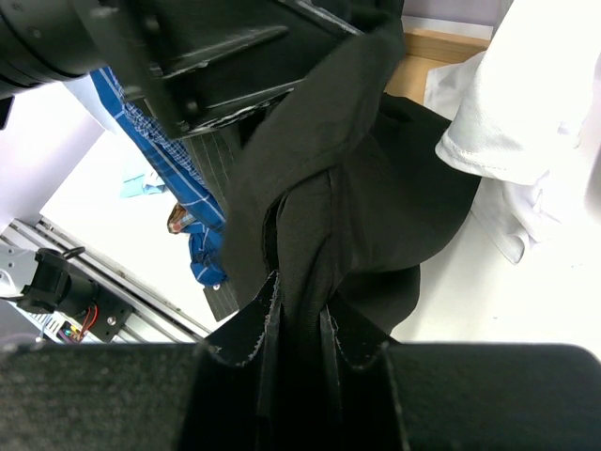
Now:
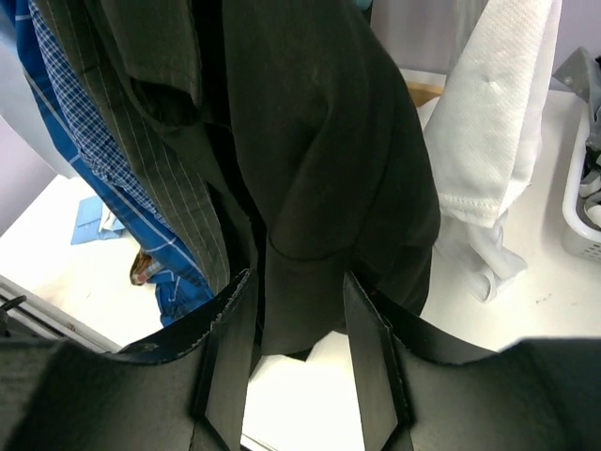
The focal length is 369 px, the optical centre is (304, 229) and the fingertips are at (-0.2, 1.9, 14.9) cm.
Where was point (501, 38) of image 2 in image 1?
out of view
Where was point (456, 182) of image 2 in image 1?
[496, 140]
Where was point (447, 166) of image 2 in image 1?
[487, 125]
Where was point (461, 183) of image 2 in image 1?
[501, 141]
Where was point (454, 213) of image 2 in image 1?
[492, 173]
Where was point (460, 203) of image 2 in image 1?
[496, 160]
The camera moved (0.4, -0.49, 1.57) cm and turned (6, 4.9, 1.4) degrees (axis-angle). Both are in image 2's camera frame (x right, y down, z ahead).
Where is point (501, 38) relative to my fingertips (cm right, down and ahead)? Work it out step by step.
In image 1: out of view, so can't triangulate
Depth ≈ 17.3 cm
Right of the camera ≈ 9.4 cm
Down from the camera ≈ -9.1 cm
From the fingertips = (right, down, depth) - fingertips = (9.4, -9.1, 17.3) - (-0.2, 1.9, 14.9) = (9.6, -11.0, 2.4) cm
Would the fingertips close on that exact spot? no
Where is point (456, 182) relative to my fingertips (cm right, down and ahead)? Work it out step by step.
In image 1: (496, 140)
Lens distortion: small
Without the rotation = (496, 140) rotated by (-6, -4.9, -1.4) degrees = (453, 179)
Disparity in x = 453 - 456 = -3 px, too small to triangulate
Depth ≈ 22.6 cm
Right of the camera = (x - centre x) × depth / focal length = (456 - 304) × 22.6 / 369 = 9.3 cm
Down from the camera = (y - centre y) × depth / focal length = (182 - 229) × 22.6 / 369 = -2.9 cm
From the fingertips = (right, down, depth) - fingertips = (9.3, -2.9, 22.6) - (-0.2, 1.9, 14.9) = (9.5, -4.8, 7.7) cm
Would the fingertips close on that exact spot? no
